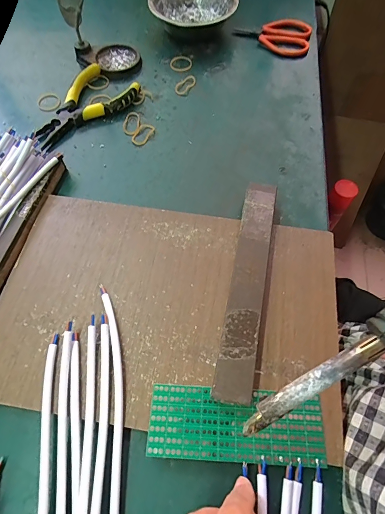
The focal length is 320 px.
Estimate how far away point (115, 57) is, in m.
0.458
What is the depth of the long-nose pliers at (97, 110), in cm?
41.2
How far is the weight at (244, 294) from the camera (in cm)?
29.0
